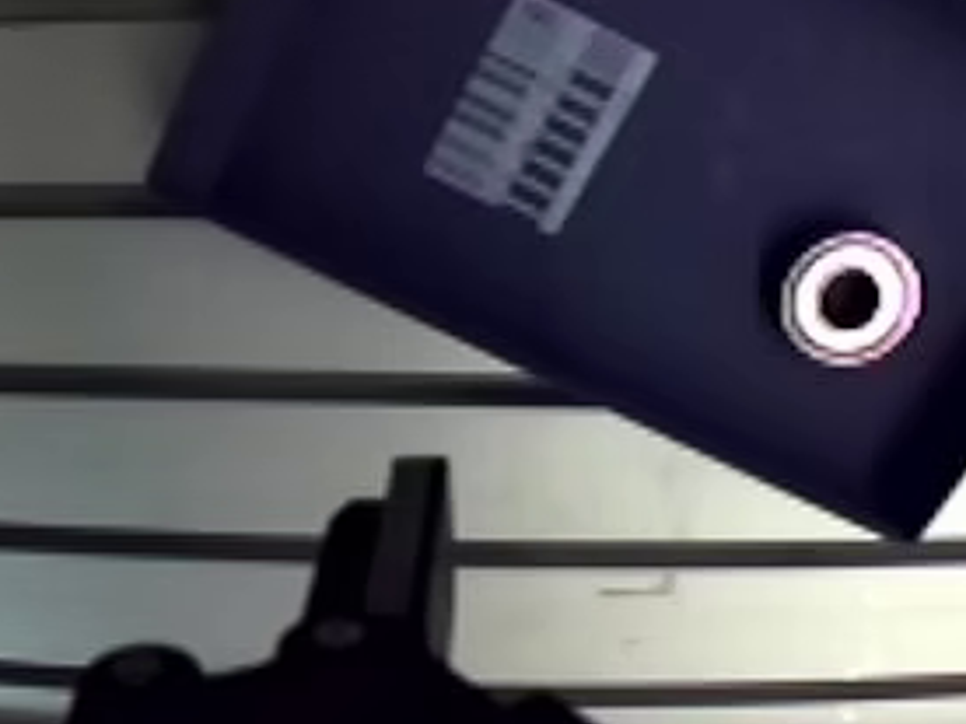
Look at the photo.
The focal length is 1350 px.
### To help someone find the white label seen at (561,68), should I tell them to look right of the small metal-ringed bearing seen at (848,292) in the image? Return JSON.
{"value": "no"}

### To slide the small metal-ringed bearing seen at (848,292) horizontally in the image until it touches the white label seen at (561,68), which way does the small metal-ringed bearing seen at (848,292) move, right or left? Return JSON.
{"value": "left"}

